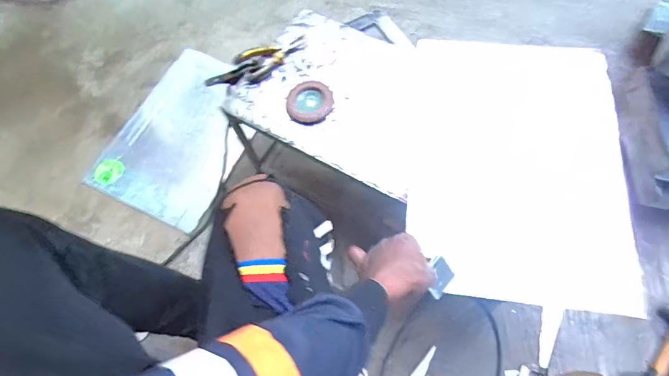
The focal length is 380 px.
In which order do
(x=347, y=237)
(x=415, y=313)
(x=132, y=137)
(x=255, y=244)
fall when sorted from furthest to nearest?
(x=132, y=137)
(x=347, y=237)
(x=415, y=313)
(x=255, y=244)

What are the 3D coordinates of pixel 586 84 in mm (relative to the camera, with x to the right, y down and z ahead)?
(472, -193, 704)

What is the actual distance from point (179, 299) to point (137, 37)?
0.965 meters

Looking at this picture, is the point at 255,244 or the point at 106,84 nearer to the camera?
the point at 255,244

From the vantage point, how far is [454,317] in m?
0.837

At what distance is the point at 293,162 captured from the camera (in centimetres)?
100.7

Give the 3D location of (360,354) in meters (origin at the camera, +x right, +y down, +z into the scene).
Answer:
(0.023, 0.150, 0.338)

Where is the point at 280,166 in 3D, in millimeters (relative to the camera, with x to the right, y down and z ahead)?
(-144, -57, 1004)

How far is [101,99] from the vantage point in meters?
1.104

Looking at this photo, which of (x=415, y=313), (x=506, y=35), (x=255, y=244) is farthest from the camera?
(x=506, y=35)

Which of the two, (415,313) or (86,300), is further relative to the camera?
(415,313)

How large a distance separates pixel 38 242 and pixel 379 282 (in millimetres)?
390

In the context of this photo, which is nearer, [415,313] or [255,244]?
[255,244]

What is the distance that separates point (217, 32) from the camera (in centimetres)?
116.4

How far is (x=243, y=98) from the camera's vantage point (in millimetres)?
734

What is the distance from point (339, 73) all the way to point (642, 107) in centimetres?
67.6

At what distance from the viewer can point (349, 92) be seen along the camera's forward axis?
0.734 meters

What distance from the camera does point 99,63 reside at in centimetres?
111.7

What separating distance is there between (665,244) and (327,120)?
0.843m

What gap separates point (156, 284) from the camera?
544mm

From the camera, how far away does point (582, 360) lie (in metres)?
0.793

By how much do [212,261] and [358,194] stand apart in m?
0.579

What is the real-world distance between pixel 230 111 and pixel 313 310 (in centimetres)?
50.4
